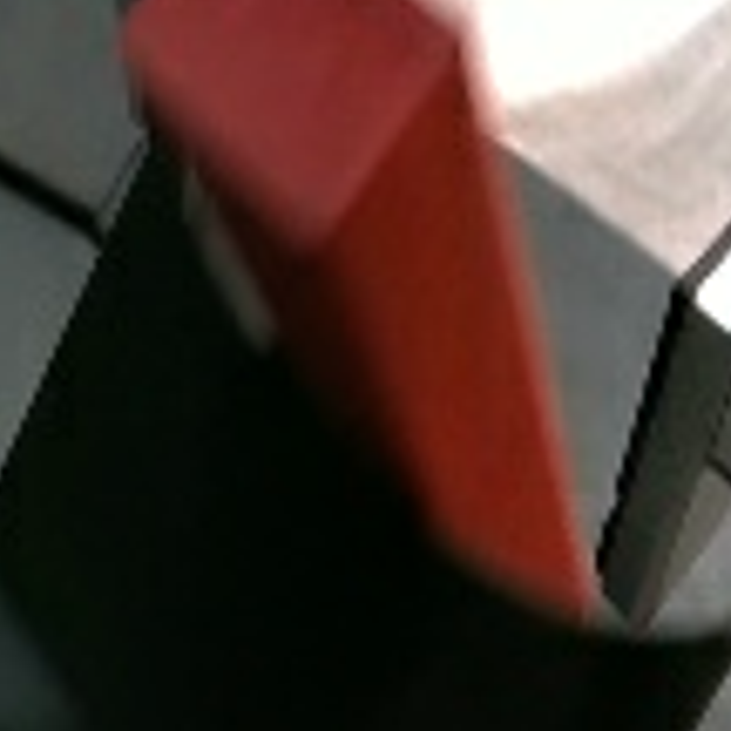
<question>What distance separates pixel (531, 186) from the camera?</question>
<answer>54.9 cm.</answer>
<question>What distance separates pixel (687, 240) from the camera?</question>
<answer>60.8 cm.</answer>
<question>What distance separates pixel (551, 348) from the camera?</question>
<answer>47.9 cm.</answer>
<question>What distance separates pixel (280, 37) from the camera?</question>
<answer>12.3 cm.</answer>
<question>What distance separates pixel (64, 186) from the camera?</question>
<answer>50.6 cm.</answer>
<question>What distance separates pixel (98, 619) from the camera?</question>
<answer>18.1 cm.</answer>
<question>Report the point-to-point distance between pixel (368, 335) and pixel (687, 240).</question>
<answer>51.5 cm.</answer>
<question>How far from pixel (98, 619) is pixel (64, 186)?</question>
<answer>35.2 cm.</answer>
